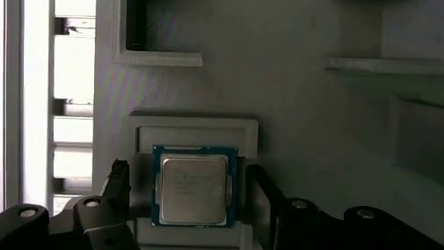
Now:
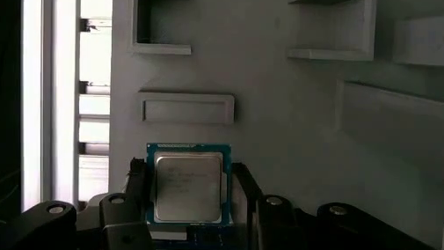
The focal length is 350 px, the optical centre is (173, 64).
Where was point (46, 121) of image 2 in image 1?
[10, 151]
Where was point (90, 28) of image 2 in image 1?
[70, 30]
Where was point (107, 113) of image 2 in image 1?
[90, 140]
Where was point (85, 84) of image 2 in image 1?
[63, 102]
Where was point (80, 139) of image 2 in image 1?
[55, 174]
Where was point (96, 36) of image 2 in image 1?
[77, 40]
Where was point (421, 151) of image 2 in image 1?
out of view
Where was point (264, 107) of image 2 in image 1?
[295, 134]
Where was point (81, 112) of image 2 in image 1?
[56, 139]
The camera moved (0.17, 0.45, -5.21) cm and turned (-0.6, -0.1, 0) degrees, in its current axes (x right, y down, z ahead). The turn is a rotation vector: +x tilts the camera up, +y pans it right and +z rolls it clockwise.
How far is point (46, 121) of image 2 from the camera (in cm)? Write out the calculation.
Match in image 1: (10, 151)
Lens distortion: small
With the camera's turn undone = (10, 151) rotated by (0.6, 0.1, 0) degrees = (11, 147)
Shift in x = 11 - 46 = -35 px
Pixels from centre = 11 - 173 = -162 px
Depth = (focal length * move right - pixels from centre * move ahead) / shift = (350 * 0.17 - (-162) * (-5.21)) / (-35) = (59.5 - 844.02) / (-35) = -784.52 / (-35) = 22.4 cm
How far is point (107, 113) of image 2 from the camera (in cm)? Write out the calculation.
Match in image 1: (90, 140)
Lens distortion: small
With the camera's turn undone = (90, 140) rotated by (0.6, 0.1, 0) degrees = (91, 136)
Shift in y = 136 - 113 = 23 px
Pixels from centre = 136 - 64 = 72 px
Depth = (focal length * move down - pixels from centre * move ahead) / shift = (350 * 0.45 - 72 * (-5.21)) / 23 = (157.5 - (-375.12)) / 23 = 532.62 / 23 = 23.2 cm
